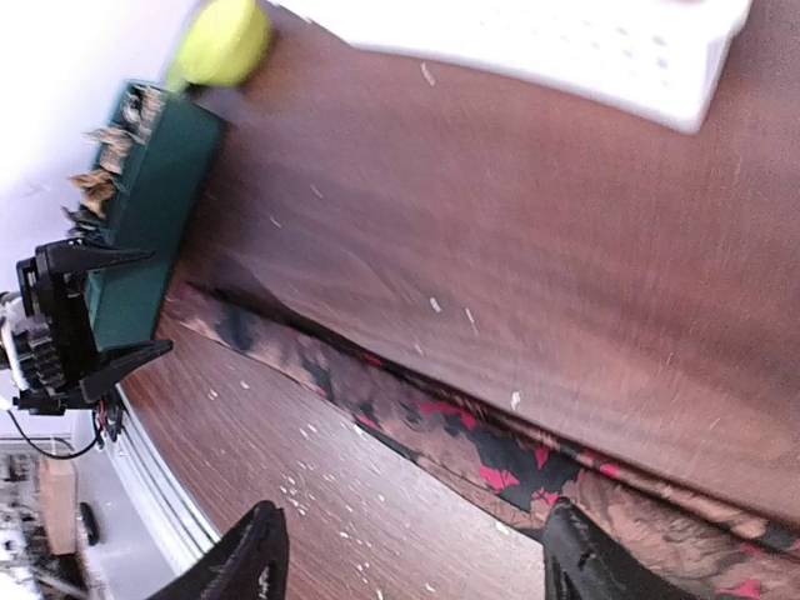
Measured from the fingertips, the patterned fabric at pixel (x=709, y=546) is 15 centimetres away.
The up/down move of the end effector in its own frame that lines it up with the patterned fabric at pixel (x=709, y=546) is 7 centimetres down.
